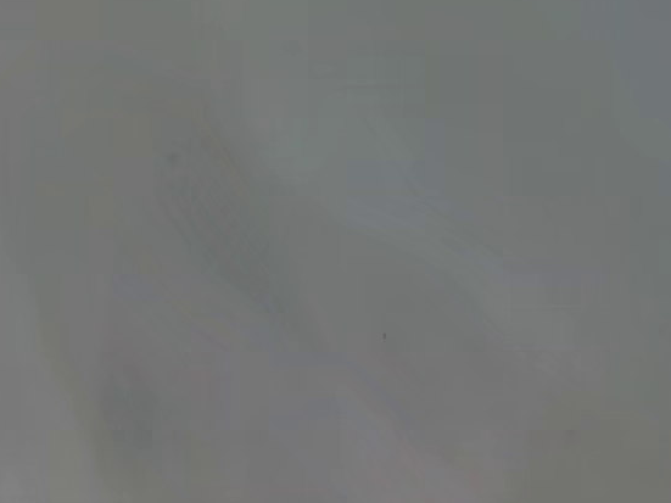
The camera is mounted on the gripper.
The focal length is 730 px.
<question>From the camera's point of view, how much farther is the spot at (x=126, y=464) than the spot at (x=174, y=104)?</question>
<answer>170 millimetres</answer>
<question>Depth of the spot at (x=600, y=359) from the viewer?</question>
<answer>364 millimetres</answer>
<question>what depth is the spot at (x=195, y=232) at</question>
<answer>422 millimetres</answer>
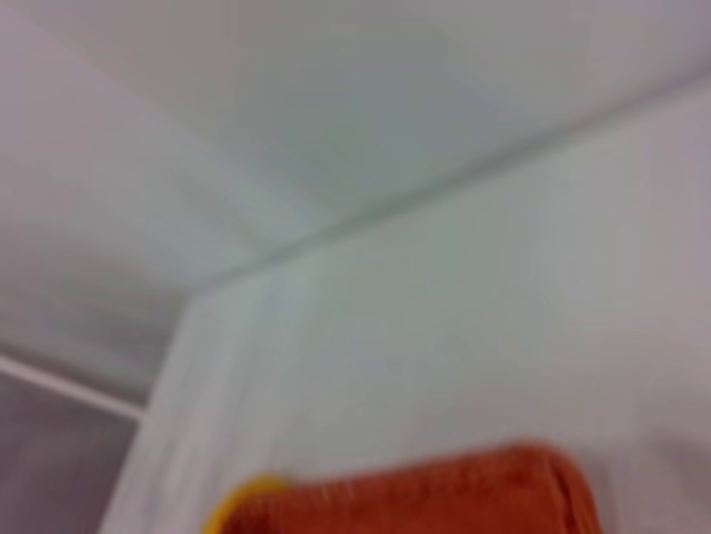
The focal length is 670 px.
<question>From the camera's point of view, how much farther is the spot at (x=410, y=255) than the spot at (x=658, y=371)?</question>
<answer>222 millimetres</answer>
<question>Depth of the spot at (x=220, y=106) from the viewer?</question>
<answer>529 millimetres</answer>
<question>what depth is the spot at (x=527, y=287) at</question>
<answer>469 millimetres</answer>
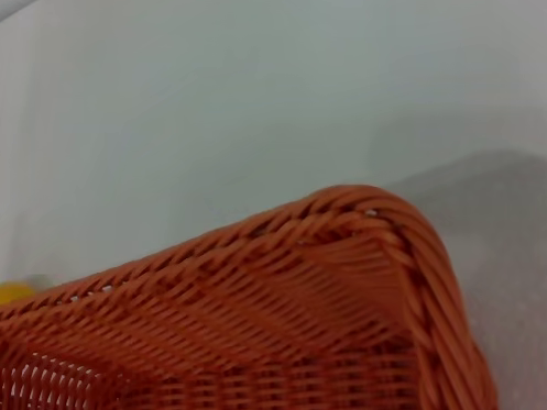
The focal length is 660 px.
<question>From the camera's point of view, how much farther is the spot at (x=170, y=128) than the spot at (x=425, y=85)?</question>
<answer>104 millimetres</answer>
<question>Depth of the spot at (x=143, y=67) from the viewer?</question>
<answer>429 millimetres</answer>
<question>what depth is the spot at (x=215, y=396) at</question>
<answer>314 millimetres</answer>
